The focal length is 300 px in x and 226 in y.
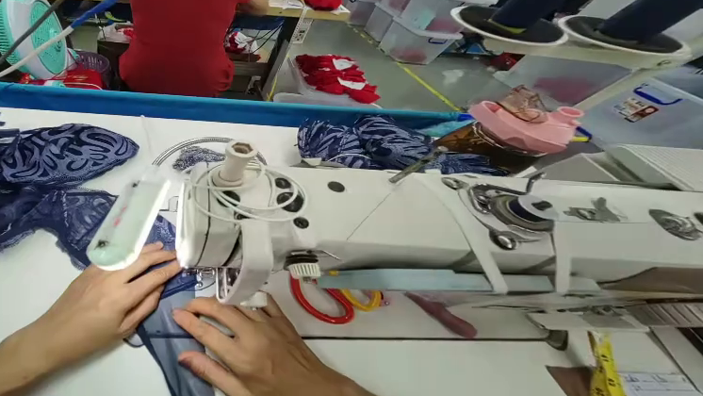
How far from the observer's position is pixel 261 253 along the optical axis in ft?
0.422

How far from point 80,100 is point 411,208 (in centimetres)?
61.4

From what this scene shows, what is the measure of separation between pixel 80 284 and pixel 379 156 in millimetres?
388

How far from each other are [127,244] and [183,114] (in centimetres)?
51.3

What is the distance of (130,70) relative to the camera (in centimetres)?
70.2

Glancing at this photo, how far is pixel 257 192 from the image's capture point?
0.174 m

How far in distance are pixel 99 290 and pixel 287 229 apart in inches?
8.28

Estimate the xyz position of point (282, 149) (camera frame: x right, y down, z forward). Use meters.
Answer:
(-0.105, -0.110, 0.531)

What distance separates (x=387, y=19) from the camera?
10.140 ft

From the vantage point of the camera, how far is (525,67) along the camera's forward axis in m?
2.620

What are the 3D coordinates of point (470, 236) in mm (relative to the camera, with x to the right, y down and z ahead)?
(62, 28, 236)

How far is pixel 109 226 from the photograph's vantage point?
12.9 cm

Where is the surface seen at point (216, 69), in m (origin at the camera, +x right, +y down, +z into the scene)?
(-0.375, -0.540, 0.836)

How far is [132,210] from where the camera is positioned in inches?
5.56

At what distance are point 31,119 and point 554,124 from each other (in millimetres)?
754

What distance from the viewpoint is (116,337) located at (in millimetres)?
228

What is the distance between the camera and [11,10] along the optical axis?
405mm

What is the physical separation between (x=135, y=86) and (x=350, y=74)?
44.47 inches
